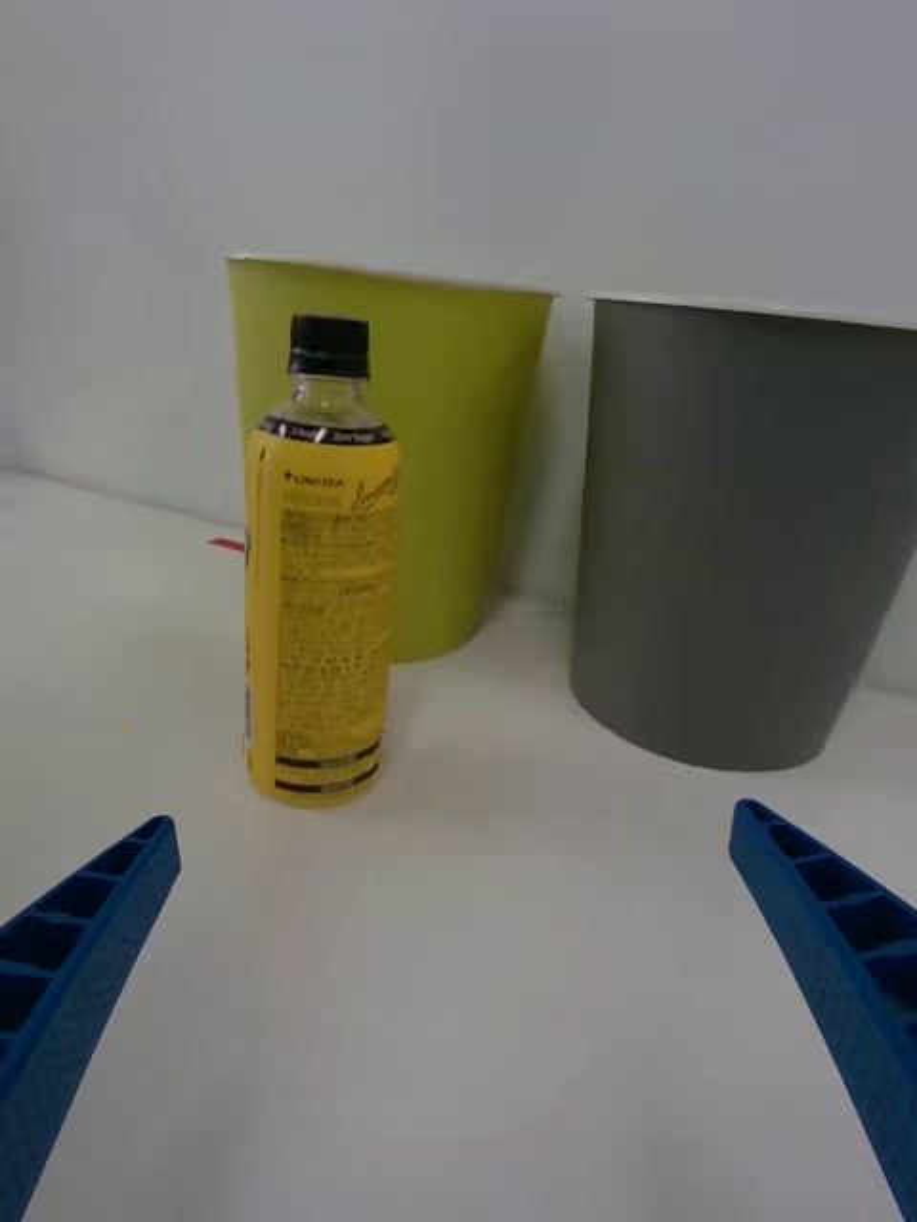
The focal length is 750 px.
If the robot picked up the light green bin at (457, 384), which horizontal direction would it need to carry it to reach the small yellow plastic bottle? Left
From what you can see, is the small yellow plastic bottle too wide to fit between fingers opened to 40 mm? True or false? True
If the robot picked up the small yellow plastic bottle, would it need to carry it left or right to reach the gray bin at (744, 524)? Right
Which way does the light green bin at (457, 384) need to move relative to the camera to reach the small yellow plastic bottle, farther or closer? Closer
